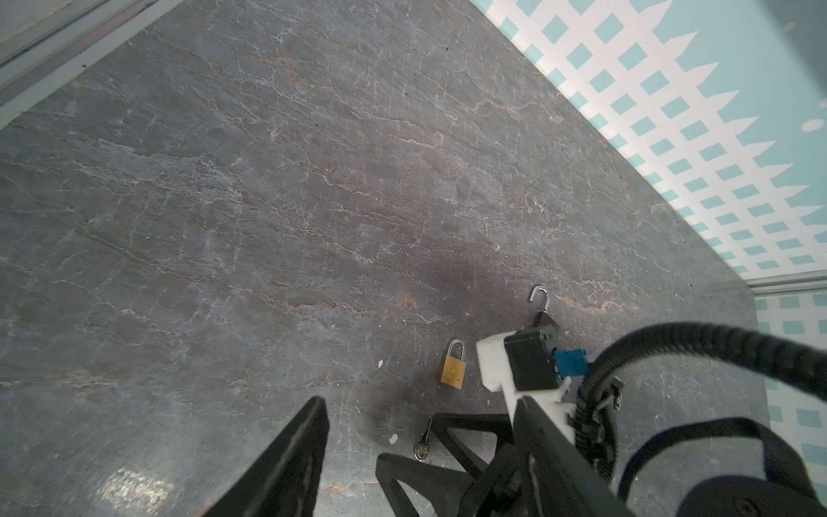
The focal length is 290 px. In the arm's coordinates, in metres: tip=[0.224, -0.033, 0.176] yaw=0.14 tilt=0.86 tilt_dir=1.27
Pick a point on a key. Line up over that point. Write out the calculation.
Key: pixel (422, 447)
Spot straight below the gripper: (324, 372)
Offset right in the picture ≈ 0.091 m
Offset up in the picture ≈ -0.063 m
Picture right, in the arm's axes = (cos(yaw), sin(yaw)) = (cos(0.14), sin(0.14)) = (0.990, 0.140)
Picture up, in the arm's axes = (-sin(yaw), cos(yaw)) = (-0.140, 0.990)
Move = offset right × picture right + offset up × picture up = 0.091 × (0.990, 0.140) + (-0.063) × (-0.140, 0.990) = (0.099, -0.050) m
Goal = tip + move = (0.224, -0.033) + (0.099, -0.050) = (0.323, -0.083) m
Distance to move = √(0.099² + (-0.050)²) = 0.111 m
Lined up before moving (within 0.02 m)? 0.111 ≥ 0.02, so no
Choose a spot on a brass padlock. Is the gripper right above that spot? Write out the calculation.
Brass padlock: pixel (453, 370)
Spot straight below the gripper: (324, 372)
Offset right in the picture ≈ 0.121 m
Offset up in the picture ≈ -0.003 m
Picture right, in the arm's axes = (cos(yaw), sin(yaw)) = (cos(0.14), sin(0.14)) = (0.990, 0.140)
Picture up, in the arm's axes = (-sin(yaw), cos(yaw)) = (-0.140, 0.990)
Move = offset right × picture right + offset up × picture up = 0.121 × (0.990, 0.140) + (-0.003) × (-0.140, 0.990) = (0.120, 0.014) m
Goal = tip + move = (0.224, -0.033) + (0.120, 0.014) = (0.344, -0.019) m
Distance to move = √(0.120² + 0.014²) = 0.121 m
Lined up (within 0.02 m)? 0.121 ≥ 0.02, so no
